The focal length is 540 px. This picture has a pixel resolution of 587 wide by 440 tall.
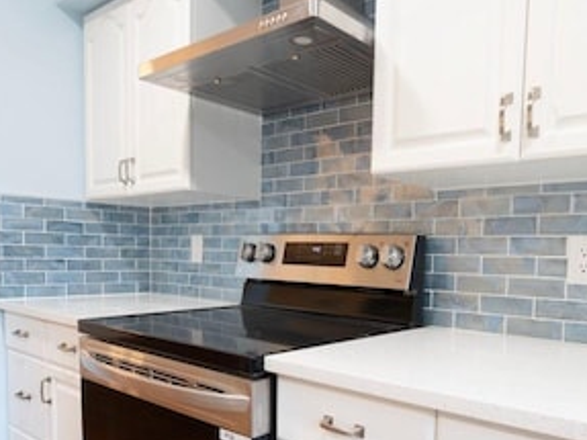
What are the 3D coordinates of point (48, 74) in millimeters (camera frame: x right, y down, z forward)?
(-966, -561, 2460)

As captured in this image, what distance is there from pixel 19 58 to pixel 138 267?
0.95 metres

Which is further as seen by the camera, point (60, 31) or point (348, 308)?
point (60, 31)

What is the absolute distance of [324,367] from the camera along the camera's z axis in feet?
3.24

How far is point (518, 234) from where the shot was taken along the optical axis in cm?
136

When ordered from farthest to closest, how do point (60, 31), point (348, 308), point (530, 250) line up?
point (60, 31) → point (348, 308) → point (530, 250)

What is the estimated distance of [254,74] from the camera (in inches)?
67.2

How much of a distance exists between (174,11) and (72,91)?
0.75 m

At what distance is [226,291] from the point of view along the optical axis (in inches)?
89.0

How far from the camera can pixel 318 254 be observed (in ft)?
5.83

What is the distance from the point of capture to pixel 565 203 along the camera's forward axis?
1276 mm

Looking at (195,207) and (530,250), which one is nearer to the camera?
(530,250)

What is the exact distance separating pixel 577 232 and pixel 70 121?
6.86 ft

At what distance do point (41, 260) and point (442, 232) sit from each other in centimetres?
171

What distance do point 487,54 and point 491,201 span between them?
424 mm

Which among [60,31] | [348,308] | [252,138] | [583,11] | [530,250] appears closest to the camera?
[583,11]

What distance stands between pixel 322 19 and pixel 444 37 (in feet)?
0.92

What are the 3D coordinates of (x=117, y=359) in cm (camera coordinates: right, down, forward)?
(-44, 37, 143)

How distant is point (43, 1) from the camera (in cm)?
247

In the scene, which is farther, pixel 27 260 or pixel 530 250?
pixel 27 260

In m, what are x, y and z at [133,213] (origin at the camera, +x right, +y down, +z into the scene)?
(-0.72, -0.01, 2.69)

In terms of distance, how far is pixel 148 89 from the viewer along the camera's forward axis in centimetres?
215

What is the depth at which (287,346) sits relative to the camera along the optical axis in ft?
3.86
